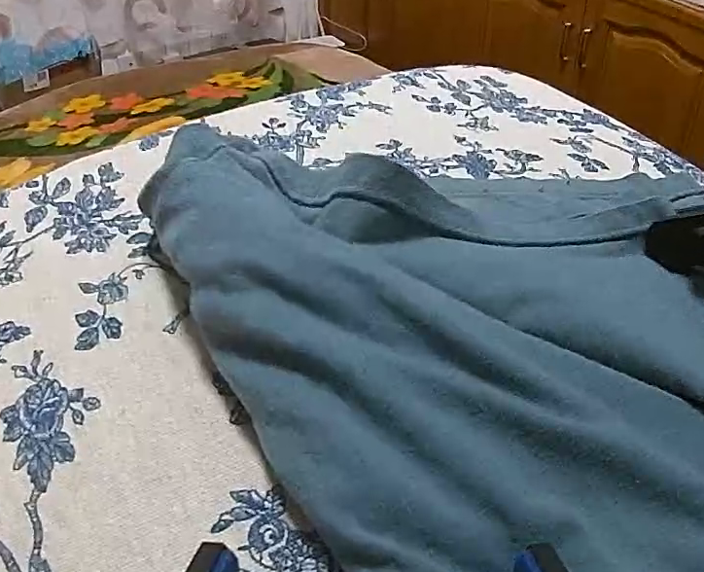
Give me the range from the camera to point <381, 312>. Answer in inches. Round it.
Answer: roughly 6 inches
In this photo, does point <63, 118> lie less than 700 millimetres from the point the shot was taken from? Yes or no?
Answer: no
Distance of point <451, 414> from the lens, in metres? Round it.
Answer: roughly 0.13 metres
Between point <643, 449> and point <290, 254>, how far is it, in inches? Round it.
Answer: roughly 4 inches
